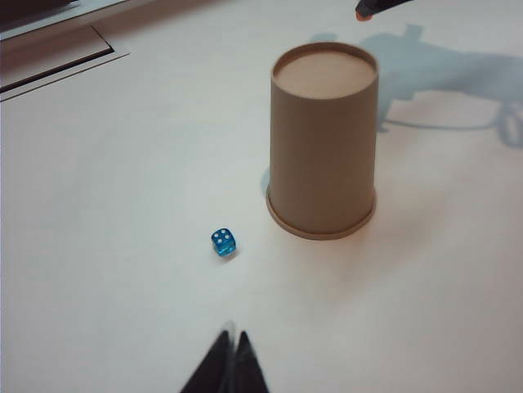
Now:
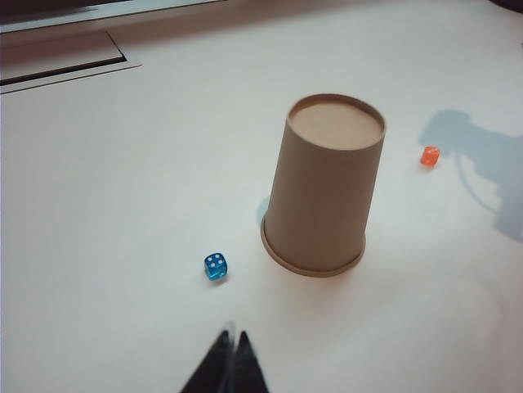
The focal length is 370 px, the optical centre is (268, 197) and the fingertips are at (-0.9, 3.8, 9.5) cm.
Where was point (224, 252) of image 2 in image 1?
[230, 227]
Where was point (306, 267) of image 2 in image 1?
[316, 231]
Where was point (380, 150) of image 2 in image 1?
[376, 92]
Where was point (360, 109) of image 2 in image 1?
[349, 54]
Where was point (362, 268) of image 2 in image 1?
[375, 224]
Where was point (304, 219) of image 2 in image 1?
[305, 180]
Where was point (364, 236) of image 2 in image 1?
[373, 189]
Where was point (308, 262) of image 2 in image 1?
[318, 226]
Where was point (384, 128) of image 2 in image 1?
[376, 68]
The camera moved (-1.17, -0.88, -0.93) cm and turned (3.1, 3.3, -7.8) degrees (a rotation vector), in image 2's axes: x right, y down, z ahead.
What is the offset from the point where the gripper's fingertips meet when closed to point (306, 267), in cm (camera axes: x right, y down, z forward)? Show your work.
Match in image 1: (316, 231)
Lens distortion: small
With the camera's turn undone = (316, 231) rotated by (-3.1, -3.3, 7.8) degrees = (288, 256)
Disparity in x = 288 - 306 = -18 px
Pixels from centre = 288 - 268 = 20 px
Depth = (focal length * move right - pixels from centre * move ahead) / disparity = (370 * (-1.17) - 20 * (-0.93)) / (-18) = (-432.9 - (-18.6)) / (-18) = -414.3 / (-18) = 23.0 cm
Right of the camera = (x - centre x) * depth / focal length = (306 - 268) * 23.0 / 370 = 2.4 cm
Down from the camera = (y - centre y) * depth / focal length = (267 - 197) * 23.0 / 370 = 4.4 cm
From the fingertips = (right, down, depth) - fingertips = (2.4, 4.4, 23.0) - (-0.9, 3.8, 9.5) = (3.3, 0.6, 13.5) cm
Would the fingertips close on that exact spot? no
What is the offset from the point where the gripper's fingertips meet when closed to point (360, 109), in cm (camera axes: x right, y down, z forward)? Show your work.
Match in image 1: (349, 54)
Lens distortion: small
With the camera's turn undone = (349, 54) rotated by (-3.1, -3.3, 7.8) degrees = (342, 88)
Disparity in y = 88 - 109 = -21 px
Pixels from centre = 88 - 197 = -109 px
Depth = (focal length * move down - pixels from centre * move ahead) / disparity = (370 * (-0.88) - (-109) * (-0.93)) / (-21) = (-325.6 - 101.37) / (-21) = -426.97 / (-21) = 20.3 cm
Right of the camera = (x - centre x) * depth / focal length = (360 - 268) * 20.3 / 370 = 5.0 cm
Down from the camera = (y - centre y) * depth / focal length = (109 - 197) * 20.3 / 370 = -4.8 cm
From the fingertips = (right, down, depth) - fingertips = (5.0, -4.8, 20.3) - (-0.9, 3.8, 9.5) = (5.9, -8.6, 10.8) cm
Would the fingertips close on that exact spot? no
